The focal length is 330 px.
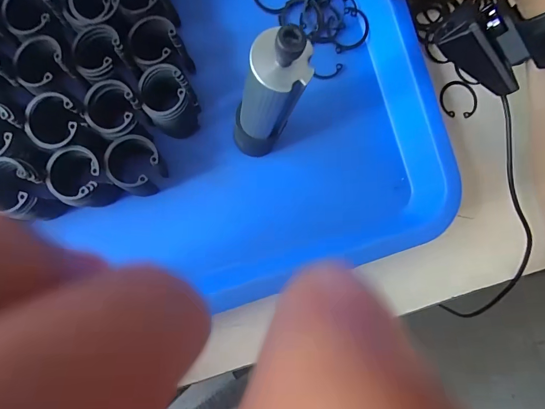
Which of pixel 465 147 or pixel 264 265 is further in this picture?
pixel 465 147

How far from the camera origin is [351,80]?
11.40 inches

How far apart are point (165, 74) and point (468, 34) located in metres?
0.206

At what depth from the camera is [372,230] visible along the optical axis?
0.279 m

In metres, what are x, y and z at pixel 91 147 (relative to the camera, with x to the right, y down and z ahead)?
(-0.120, -0.038, 0.221)

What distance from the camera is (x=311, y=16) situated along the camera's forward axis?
288 millimetres

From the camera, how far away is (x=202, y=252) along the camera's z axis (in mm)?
260

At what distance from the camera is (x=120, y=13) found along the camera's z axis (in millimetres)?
235

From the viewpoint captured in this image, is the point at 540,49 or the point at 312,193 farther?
the point at 312,193

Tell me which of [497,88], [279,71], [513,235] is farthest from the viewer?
[513,235]

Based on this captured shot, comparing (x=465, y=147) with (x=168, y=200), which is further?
(x=465, y=147)

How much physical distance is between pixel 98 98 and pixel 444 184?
0.265 m

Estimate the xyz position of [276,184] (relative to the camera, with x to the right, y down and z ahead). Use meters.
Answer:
(0.003, -0.017, 0.284)

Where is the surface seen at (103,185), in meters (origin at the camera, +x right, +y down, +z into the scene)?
(-0.113, -0.013, 0.221)

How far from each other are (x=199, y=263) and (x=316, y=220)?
10.4cm

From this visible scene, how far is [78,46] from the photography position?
230 mm

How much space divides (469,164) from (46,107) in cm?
33.8

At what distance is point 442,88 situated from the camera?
1.001 ft

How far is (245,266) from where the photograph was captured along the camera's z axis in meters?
0.270

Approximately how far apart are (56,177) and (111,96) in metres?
0.067

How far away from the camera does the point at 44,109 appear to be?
0.222 meters

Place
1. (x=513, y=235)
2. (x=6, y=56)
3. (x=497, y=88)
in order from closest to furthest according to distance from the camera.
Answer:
(x=6, y=56), (x=497, y=88), (x=513, y=235)
